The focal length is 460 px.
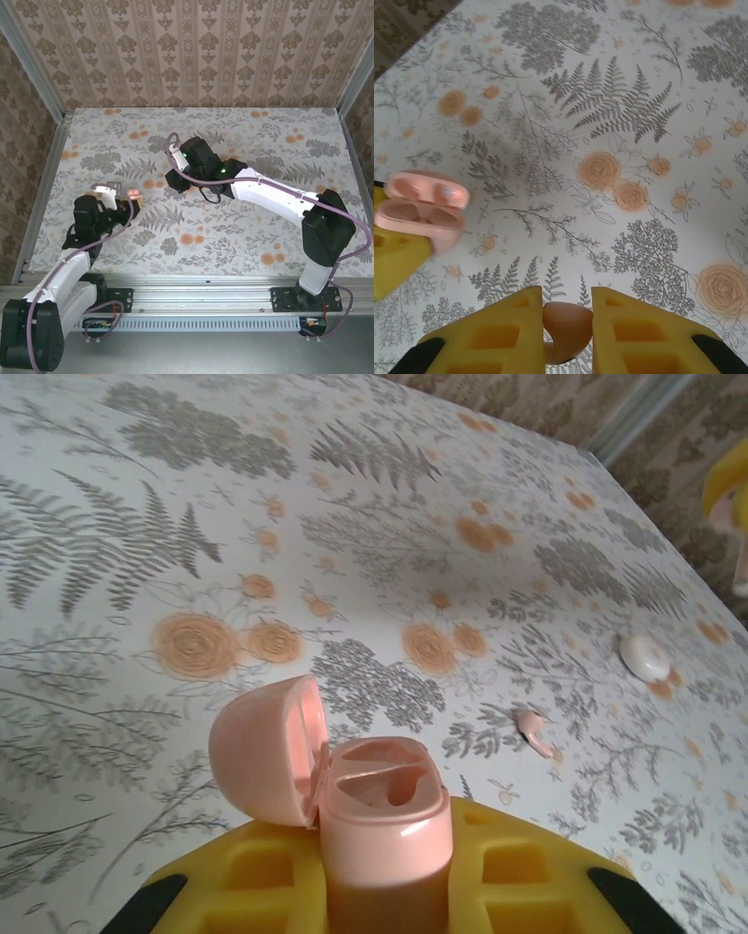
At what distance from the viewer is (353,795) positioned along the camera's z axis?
0.240 feet

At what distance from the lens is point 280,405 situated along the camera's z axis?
1.316ft

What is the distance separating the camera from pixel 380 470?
414 mm

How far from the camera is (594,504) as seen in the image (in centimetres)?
65.1

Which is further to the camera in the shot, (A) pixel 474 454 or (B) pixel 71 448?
(A) pixel 474 454

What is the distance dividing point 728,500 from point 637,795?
256mm

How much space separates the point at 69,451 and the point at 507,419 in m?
0.64

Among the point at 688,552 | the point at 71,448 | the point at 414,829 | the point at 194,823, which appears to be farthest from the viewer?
the point at 688,552

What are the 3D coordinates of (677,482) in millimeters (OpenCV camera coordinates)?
(502, -288, 755)

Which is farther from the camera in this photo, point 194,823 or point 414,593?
point 414,593

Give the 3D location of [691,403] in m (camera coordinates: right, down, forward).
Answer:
(0.507, -0.407, 0.730)

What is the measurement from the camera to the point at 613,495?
0.72 metres

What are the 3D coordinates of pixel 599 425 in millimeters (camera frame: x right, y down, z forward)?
(394, -408, 803)

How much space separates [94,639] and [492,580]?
0.30 m

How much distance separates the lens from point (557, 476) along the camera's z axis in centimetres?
64.8

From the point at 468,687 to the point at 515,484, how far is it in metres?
0.36

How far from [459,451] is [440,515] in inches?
6.43

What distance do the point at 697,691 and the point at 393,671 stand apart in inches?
14.32

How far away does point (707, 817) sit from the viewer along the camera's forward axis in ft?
1.12

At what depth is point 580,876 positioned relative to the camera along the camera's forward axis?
61 mm

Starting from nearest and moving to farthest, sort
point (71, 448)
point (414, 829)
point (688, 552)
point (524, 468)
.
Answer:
point (414, 829)
point (71, 448)
point (524, 468)
point (688, 552)

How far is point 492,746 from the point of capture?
0.28 m

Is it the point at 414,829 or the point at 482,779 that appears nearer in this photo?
the point at 414,829
